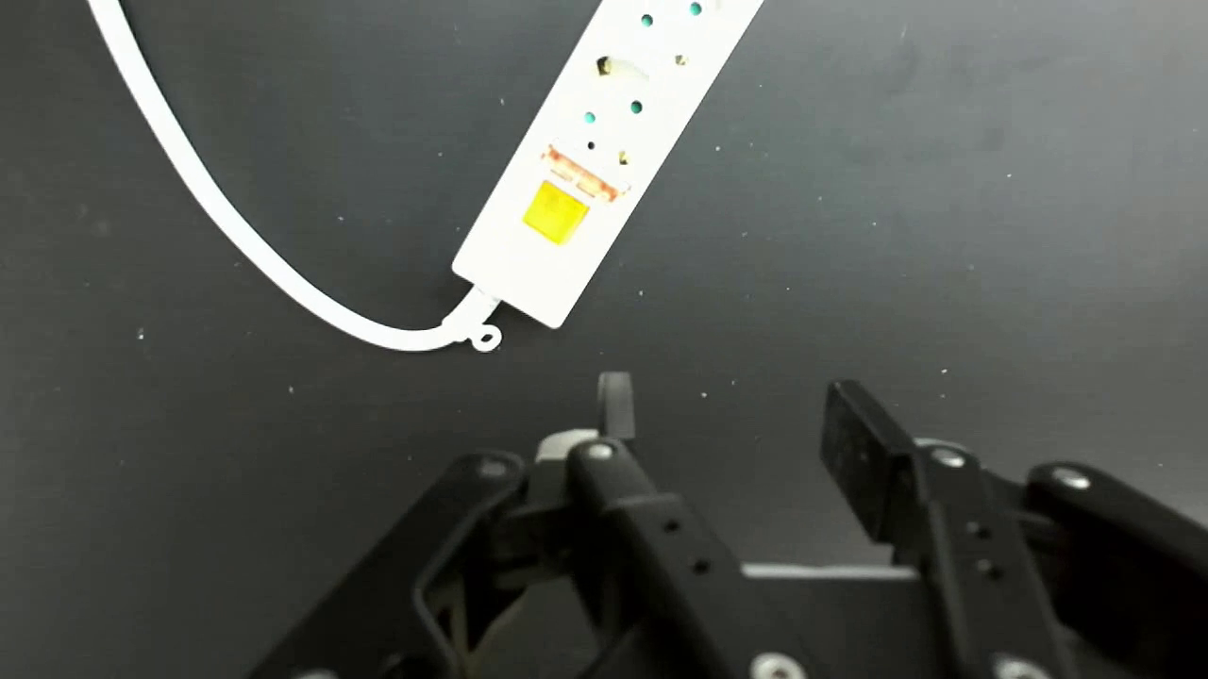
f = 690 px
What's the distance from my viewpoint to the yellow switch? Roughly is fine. Somewhere near 0.27 metres.
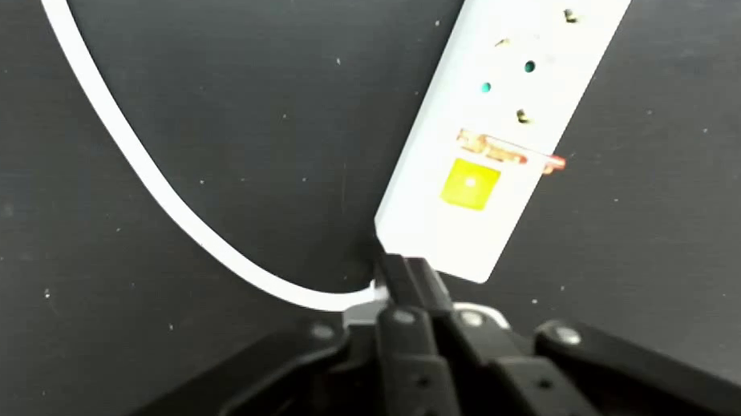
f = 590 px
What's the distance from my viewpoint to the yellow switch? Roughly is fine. Somewhere near 0.25 metres.
